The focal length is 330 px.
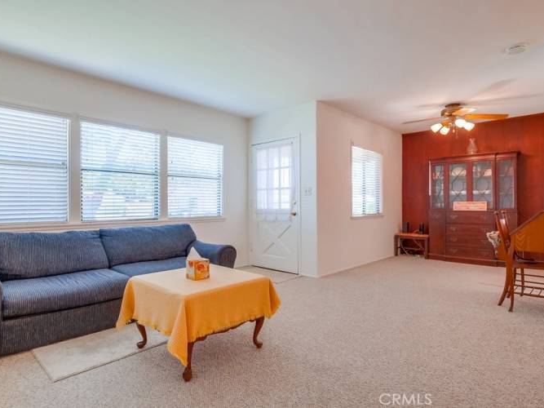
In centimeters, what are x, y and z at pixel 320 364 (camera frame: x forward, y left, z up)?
(231, -33, -111)

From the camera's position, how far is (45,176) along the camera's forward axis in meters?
3.53

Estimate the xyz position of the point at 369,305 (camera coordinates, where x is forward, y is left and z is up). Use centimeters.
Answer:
(366, -106, -110)

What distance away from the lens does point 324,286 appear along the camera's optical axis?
176 inches

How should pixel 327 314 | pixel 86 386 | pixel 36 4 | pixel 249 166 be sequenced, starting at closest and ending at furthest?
pixel 86 386 → pixel 36 4 → pixel 327 314 → pixel 249 166

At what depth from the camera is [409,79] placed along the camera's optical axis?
4174mm

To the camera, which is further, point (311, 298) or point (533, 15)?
point (311, 298)

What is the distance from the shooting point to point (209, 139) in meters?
5.25

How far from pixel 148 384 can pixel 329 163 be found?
4059 millimetres

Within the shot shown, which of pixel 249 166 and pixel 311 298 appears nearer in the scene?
pixel 311 298

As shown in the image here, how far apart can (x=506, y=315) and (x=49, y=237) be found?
4.59 metres

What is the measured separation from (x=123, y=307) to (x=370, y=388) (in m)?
1.78

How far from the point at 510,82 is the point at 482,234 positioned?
2.80 metres

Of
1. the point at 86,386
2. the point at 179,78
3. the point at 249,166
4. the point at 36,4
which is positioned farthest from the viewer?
the point at 249,166

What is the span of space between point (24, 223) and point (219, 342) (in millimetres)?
2469

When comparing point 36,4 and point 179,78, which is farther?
point 179,78

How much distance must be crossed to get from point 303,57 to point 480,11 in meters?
1.54

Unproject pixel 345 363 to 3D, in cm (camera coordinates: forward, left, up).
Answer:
(233, -51, -111)

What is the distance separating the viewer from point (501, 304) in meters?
3.69

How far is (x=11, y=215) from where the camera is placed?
329 centimetres

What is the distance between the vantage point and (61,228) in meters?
3.64

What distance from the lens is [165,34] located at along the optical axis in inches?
116

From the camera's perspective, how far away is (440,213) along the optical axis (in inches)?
255
